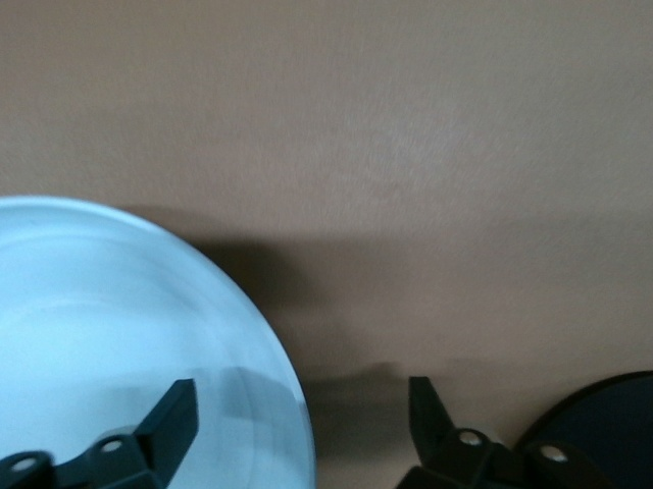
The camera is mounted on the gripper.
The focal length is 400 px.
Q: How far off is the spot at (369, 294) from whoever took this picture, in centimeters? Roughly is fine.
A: roughly 16cm
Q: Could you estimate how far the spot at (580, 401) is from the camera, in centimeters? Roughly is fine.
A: roughly 16cm
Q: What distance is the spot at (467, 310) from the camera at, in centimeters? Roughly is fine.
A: roughly 17cm
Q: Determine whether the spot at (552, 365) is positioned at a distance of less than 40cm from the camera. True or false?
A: true
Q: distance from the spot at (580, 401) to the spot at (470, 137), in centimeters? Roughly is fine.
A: roughly 12cm
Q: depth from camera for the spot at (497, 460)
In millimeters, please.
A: roughly 101mm
